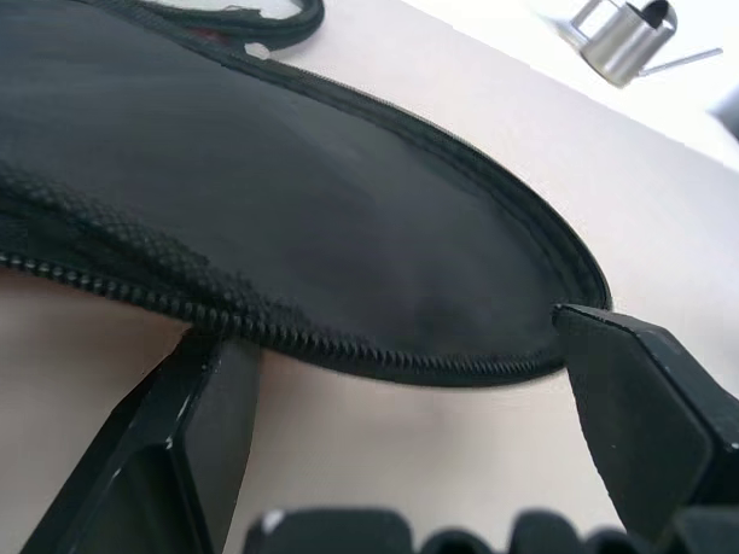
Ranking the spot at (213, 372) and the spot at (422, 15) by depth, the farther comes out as the spot at (422, 15).
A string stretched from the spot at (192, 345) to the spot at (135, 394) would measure 1 cm.
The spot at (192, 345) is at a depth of 7 cm.
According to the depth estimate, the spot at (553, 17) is 67 cm from the camera.
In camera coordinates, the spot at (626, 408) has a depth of 7 cm.
